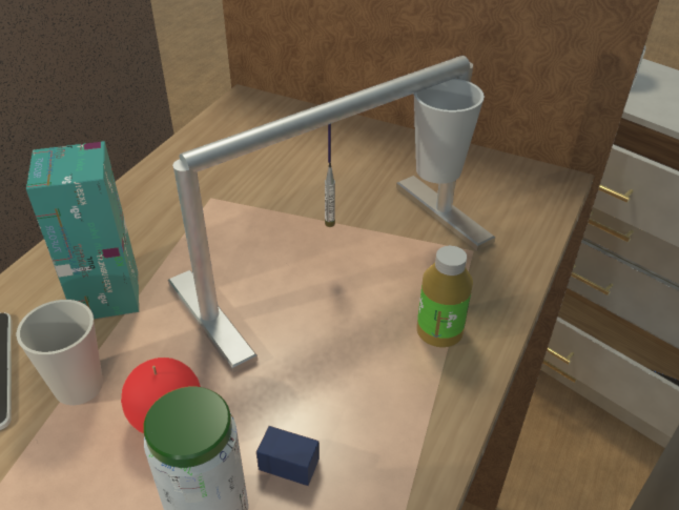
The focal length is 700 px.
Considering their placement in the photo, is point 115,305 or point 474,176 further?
point 474,176

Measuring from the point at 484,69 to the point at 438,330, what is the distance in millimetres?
421

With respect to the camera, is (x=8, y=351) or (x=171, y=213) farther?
(x=171, y=213)

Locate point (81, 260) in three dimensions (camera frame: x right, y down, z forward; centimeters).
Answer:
(-27.0, 0.5, 72.0)

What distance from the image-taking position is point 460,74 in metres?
0.775

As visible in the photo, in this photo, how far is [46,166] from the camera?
2.225 ft

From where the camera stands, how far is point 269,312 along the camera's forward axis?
78.8cm

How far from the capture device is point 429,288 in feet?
2.329

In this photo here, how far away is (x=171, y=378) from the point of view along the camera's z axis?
633mm

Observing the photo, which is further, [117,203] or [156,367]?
[117,203]

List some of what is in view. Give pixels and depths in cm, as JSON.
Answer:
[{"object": "box", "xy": [84, 227], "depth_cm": 69.4}, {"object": "jar", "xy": [197, 466], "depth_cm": 50.2}, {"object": "marker", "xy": [329, 199], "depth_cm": 77.1}, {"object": "block", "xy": [288, 455], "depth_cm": 61.5}]

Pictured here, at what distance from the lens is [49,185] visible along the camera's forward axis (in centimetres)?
65.5

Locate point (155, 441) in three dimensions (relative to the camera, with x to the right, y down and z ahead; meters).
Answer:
(-0.134, 0.135, 0.499)

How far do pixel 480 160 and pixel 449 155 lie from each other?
26.2 centimetres

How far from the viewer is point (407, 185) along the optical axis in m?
0.952

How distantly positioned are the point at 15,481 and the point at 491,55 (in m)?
0.768

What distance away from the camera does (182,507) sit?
1.743 ft

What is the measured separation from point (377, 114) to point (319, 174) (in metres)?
0.172
